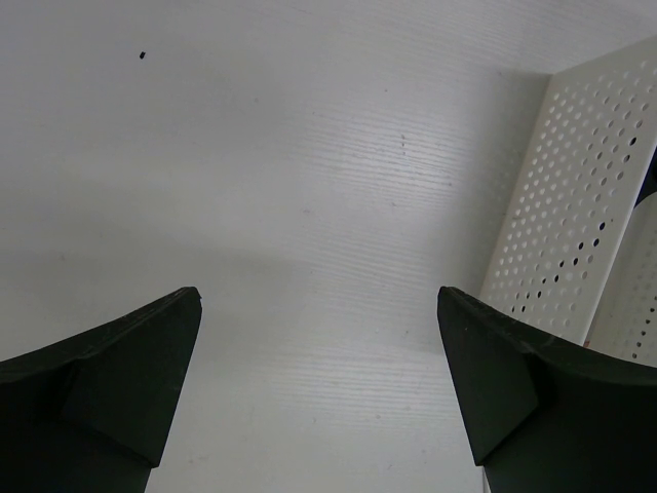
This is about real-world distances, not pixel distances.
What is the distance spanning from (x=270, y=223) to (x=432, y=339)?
14.7 centimetres

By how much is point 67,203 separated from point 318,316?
0.574ft

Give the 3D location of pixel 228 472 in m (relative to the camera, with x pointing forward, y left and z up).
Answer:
(0.290, 0.075, -0.160)

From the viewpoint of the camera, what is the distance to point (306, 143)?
26.2cm

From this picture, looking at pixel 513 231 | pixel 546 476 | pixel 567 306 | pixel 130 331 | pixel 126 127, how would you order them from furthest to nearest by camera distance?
pixel 513 231
pixel 126 127
pixel 567 306
pixel 130 331
pixel 546 476

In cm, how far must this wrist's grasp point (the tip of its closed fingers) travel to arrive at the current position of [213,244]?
13.5

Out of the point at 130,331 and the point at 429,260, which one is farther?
the point at 429,260

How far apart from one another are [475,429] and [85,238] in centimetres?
24.4

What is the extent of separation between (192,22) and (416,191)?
0.581 ft

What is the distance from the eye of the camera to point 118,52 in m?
0.24

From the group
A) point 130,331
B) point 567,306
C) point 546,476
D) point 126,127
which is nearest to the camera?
point 546,476

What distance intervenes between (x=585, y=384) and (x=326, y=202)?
21.9 centimetres

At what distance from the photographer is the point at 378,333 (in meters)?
0.29

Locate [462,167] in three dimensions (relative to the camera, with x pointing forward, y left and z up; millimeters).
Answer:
(283, -93, 60)

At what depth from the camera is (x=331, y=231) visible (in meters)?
0.27

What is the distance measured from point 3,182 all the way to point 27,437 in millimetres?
234

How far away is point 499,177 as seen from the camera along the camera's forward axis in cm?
28.9

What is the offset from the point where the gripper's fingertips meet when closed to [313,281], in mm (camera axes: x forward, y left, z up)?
(128, 6, -4)

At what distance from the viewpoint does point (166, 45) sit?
0.786 ft

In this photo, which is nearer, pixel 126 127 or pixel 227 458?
pixel 126 127

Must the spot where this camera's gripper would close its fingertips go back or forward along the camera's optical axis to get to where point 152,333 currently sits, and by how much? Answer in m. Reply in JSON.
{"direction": "back", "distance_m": 0.037}

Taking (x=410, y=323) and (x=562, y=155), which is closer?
(x=562, y=155)

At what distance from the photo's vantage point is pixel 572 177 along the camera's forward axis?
0.781ft

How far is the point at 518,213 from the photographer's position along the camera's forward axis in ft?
0.92

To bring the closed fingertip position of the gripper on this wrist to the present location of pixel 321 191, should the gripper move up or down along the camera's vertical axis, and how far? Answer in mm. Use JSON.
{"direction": "up", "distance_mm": 57}

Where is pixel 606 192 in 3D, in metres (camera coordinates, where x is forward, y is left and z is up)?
(0.212, -0.146, 0.032)

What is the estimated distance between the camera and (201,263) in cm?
26.3
